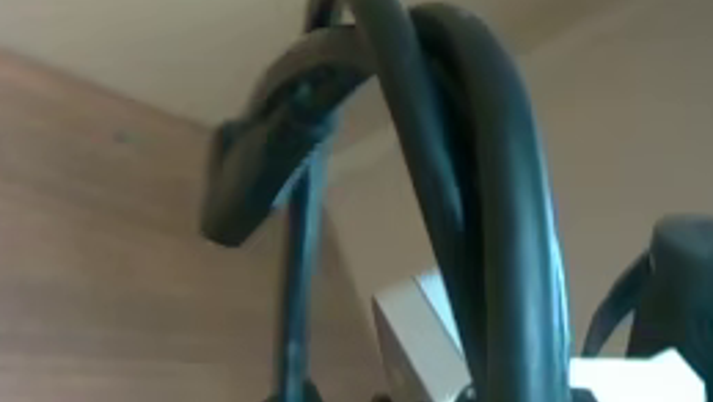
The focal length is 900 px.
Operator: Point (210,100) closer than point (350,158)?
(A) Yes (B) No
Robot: A
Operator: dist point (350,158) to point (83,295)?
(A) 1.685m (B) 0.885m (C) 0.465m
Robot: C
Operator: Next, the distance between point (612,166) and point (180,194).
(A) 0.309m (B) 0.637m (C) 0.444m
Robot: C
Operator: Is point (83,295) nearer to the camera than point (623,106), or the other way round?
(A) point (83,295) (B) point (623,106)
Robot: A
